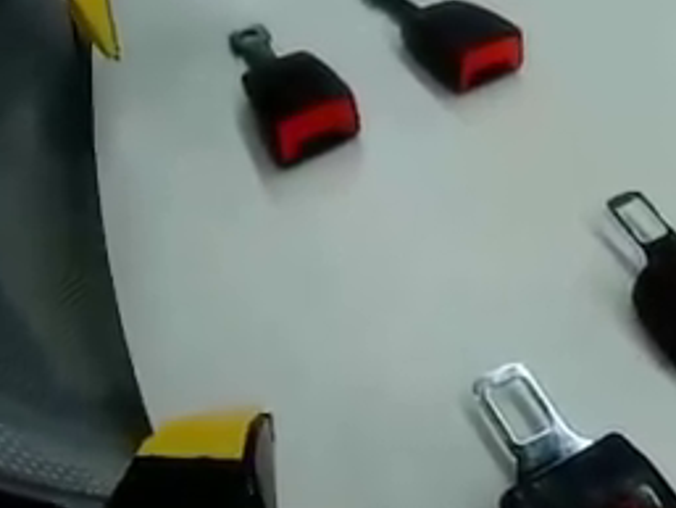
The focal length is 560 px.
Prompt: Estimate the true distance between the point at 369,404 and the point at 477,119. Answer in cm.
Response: about 17.5 cm

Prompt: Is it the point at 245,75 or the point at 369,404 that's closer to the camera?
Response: the point at 369,404

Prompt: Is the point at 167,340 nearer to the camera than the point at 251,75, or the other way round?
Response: the point at 167,340

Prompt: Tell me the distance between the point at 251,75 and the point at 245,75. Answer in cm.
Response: about 0.6 cm

